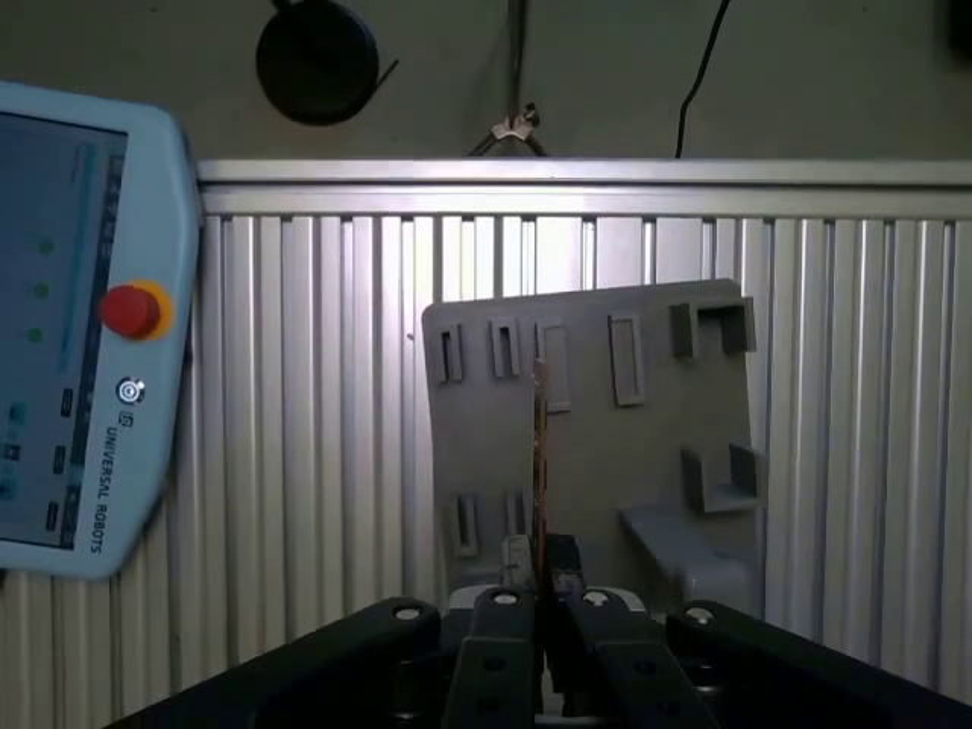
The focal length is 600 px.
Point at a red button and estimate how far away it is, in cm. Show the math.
Location: (129, 307)
Edges: (130, 286), (130, 337)
Apparent size = 337 - 286 = 51 px
Actual size ≈ 3.0 cm
Depth = focal length * actual size / apparent size = 600 * 3.0 / 51 = 35.3 cm
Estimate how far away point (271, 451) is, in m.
0.40
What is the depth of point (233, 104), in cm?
118.0
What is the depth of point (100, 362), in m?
0.36
